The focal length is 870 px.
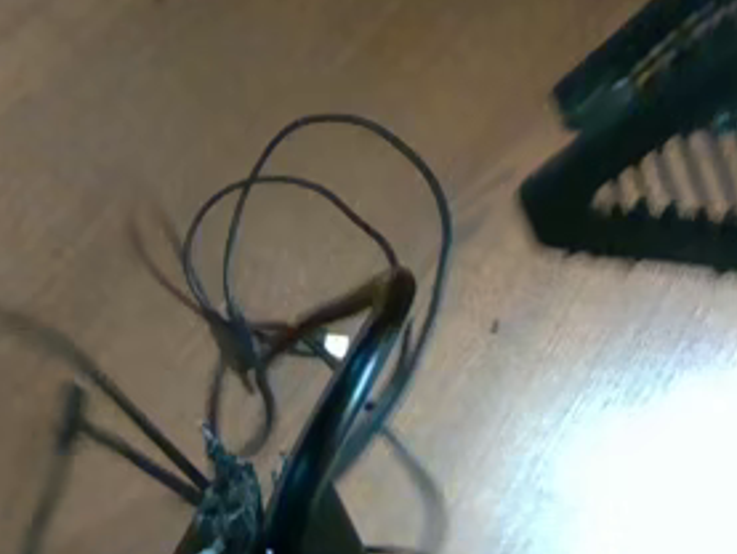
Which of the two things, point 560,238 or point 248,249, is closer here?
point 560,238

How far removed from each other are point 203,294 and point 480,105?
0.799 feet

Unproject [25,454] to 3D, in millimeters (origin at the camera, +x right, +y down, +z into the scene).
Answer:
(-172, 88, 425)

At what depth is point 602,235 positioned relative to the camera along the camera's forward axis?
0.589 ft

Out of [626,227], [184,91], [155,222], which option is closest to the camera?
[626,227]

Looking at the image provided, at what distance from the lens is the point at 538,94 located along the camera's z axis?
0.62 metres

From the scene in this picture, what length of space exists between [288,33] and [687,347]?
0.33 m

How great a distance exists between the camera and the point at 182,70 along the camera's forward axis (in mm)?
546

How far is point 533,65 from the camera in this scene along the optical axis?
2.078 feet

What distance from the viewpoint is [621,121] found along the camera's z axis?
16.9 cm

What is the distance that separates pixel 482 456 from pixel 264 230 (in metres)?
0.18

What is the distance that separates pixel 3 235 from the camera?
46.7cm

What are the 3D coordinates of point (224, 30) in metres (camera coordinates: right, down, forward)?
(-0.098, -0.167, 0.569)

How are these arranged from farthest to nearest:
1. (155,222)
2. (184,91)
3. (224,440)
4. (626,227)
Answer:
(184,91), (155,222), (224,440), (626,227)

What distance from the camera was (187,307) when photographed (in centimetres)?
48.0

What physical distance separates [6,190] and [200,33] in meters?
0.17

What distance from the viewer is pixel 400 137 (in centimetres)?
57.1

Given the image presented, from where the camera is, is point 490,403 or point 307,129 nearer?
point 490,403

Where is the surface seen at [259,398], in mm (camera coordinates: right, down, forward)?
(-60, 65, 471)

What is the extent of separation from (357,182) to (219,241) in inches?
3.92

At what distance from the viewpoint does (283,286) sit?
1.648ft

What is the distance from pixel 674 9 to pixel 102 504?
13.34 inches

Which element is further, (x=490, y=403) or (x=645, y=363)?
(x=645, y=363)
